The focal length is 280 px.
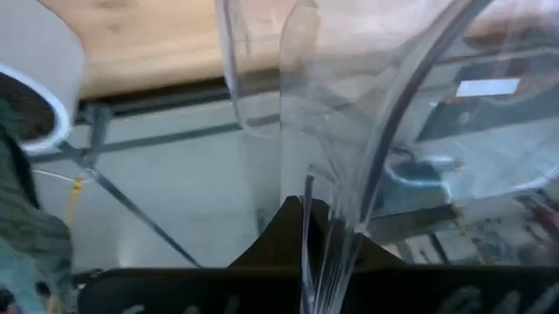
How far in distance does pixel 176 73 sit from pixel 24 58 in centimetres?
12.3

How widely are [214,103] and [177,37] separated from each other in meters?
0.081

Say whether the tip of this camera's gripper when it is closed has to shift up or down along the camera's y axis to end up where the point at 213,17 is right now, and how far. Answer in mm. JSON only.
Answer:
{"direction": "up", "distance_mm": 140}

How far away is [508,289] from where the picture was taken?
0.110 feet

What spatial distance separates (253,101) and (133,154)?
174 millimetres

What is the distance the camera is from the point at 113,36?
0.792 ft

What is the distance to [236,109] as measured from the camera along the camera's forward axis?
0.323 metres

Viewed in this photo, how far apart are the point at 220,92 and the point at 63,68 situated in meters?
0.140

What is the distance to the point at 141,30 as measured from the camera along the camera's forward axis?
24.2 centimetres

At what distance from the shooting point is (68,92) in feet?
0.679

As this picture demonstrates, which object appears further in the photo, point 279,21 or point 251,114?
point 251,114

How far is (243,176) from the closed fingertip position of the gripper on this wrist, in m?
0.342

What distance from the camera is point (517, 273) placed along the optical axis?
34 mm

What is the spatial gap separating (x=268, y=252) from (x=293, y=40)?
234 millimetres

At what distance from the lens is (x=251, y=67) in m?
0.278

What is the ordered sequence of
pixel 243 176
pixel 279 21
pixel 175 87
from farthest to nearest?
1. pixel 243 176
2. pixel 175 87
3. pixel 279 21

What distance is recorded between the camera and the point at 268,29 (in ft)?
0.815

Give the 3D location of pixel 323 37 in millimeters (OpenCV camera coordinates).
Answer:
(42, -111, 257)

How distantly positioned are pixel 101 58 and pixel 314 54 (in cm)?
19.5

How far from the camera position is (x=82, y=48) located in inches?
9.48

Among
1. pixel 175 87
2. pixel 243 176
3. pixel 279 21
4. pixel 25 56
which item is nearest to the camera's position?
pixel 25 56

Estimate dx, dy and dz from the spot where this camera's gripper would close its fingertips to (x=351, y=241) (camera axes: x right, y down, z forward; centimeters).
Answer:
(0.8, 0.2, -4.0)

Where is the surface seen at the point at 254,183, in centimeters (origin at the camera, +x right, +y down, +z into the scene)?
(-3.7, 4.1, 47.1)

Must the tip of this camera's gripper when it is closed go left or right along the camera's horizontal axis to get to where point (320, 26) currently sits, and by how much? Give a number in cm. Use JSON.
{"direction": "right", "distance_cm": 2.8}

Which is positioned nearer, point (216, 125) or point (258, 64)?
point (258, 64)

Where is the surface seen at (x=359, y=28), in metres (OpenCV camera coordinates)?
(0.075, -0.119, 0.256)
